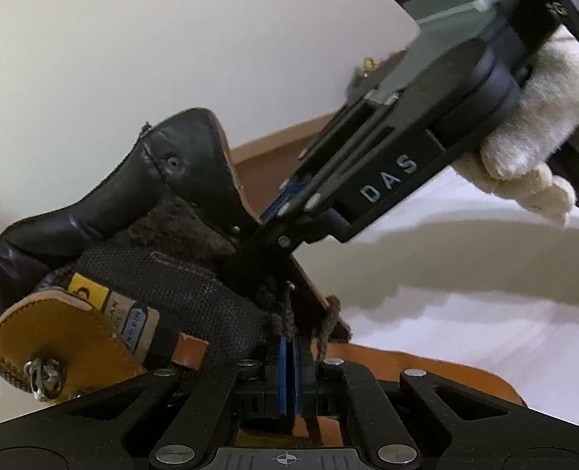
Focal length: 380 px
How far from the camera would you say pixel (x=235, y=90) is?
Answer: 1544 millimetres
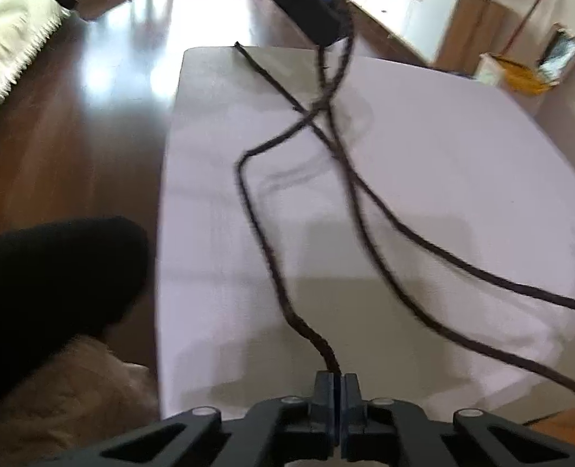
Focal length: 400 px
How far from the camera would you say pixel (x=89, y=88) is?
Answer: 1618 millimetres
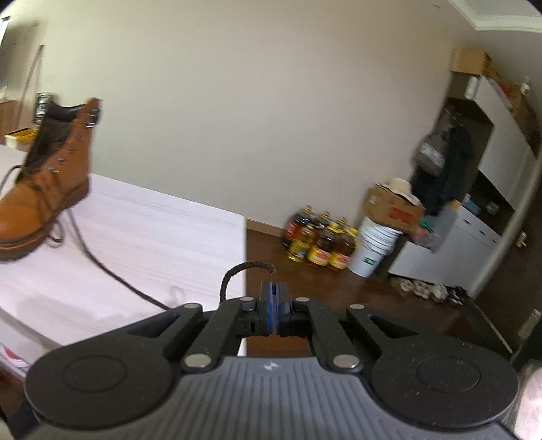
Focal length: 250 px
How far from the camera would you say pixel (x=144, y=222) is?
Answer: 384 millimetres
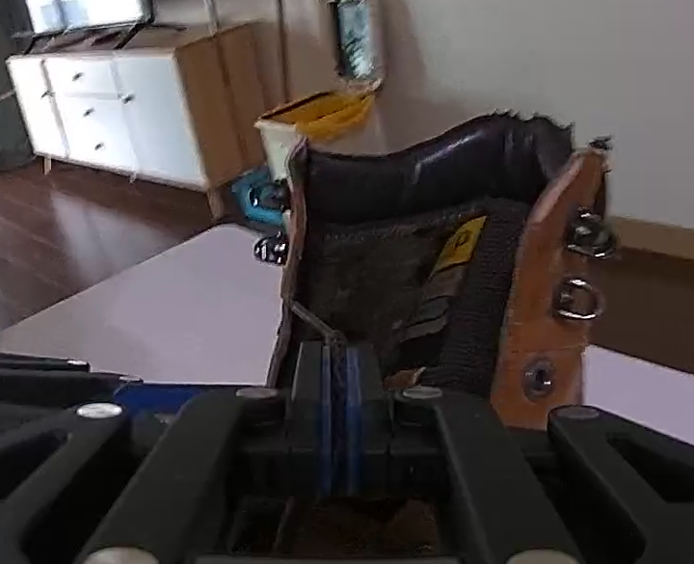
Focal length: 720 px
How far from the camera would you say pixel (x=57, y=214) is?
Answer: 2654 millimetres
